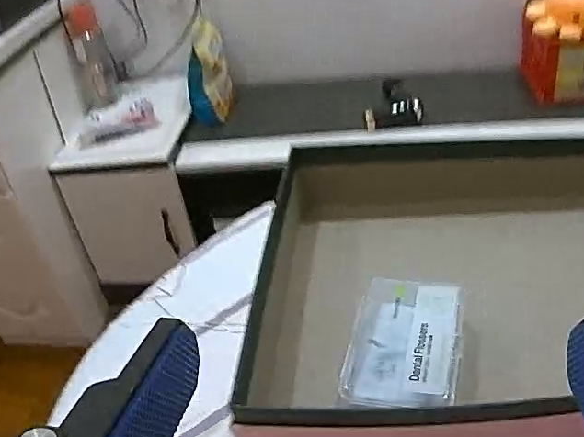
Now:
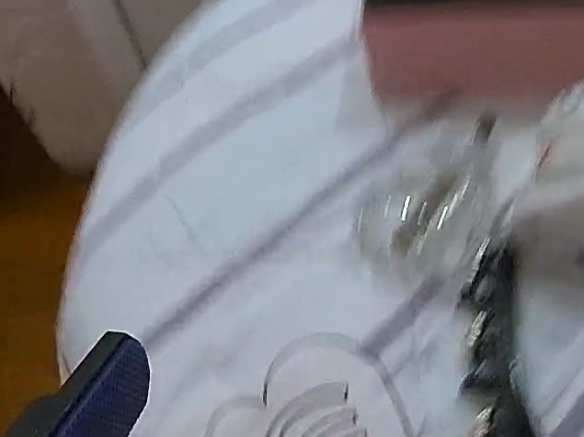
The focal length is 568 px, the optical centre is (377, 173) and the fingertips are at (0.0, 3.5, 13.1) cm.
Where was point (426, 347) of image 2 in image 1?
out of view
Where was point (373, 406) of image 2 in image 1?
out of view
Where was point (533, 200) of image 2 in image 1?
out of view
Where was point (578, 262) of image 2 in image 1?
out of view
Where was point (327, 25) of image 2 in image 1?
[215, 381]
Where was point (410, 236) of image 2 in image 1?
out of view
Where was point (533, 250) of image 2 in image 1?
out of view
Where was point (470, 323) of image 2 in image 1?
out of view
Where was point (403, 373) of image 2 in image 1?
out of view
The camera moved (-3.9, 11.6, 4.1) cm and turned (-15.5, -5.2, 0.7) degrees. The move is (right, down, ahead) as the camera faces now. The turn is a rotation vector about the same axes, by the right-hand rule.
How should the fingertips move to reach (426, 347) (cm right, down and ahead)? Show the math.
Same point in image 1: out of view, so can't triangulate
Depth by eye ≈ 17.8 cm
Right of the camera ≈ 1.6 cm
Down from the camera ≈ 5.7 cm
Offset = (right, down, depth) − fingertips = (1.6, 5.7, 17.8) − (0.0, 3.5, 13.1) = (1.6, 2.2, 4.7) cm
Would closing now pinch that exact spot? no
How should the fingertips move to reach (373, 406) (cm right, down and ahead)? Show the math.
Same point in image 1: out of view, so can't triangulate
Depth by eye ≈ 16.7 cm
Right of the camera ≈ -0.1 cm
Down from the camera ≈ 7.3 cm
Offset = (right, down, depth) − fingertips = (-0.1, 7.3, 16.7) − (0.0, 3.5, 13.1) = (-0.1, 3.8, 3.6) cm
Would closing now pinch that exact spot? no
